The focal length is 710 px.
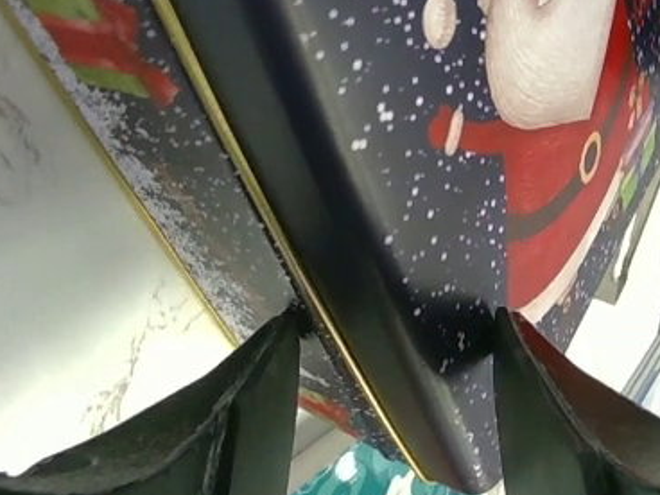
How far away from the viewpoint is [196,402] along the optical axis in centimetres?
9.5

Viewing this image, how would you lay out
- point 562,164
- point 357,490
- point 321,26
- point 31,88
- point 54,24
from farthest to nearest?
1. point 357,490
2. point 562,164
3. point 31,88
4. point 54,24
5. point 321,26

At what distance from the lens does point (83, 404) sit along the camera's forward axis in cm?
15.8

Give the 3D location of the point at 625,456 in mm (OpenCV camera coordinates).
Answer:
(30, 22, 70)

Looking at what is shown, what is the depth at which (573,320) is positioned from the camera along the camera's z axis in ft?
0.617

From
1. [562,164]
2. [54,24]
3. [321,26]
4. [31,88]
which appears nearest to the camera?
[321,26]

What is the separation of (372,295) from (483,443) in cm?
5.8

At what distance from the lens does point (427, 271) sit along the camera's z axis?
0.383ft

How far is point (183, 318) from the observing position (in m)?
0.174

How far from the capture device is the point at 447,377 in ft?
0.431

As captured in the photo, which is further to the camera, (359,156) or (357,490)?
(357,490)

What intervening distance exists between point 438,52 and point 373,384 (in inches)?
2.40

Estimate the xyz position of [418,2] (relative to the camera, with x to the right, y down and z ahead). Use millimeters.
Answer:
(13, -35, 98)

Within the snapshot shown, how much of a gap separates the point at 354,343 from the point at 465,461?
43 mm

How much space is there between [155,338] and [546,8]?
4.42 inches

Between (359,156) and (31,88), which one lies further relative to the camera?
(31,88)

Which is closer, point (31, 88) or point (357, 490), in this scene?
point (31, 88)

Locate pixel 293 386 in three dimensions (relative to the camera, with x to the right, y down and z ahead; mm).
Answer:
(-7, 26, 132)

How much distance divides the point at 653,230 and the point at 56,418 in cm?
51.0

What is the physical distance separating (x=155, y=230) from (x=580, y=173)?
0.327 feet

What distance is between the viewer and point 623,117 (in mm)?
181

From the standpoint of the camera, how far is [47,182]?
13.7 centimetres

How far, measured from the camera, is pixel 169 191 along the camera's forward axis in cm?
12.9
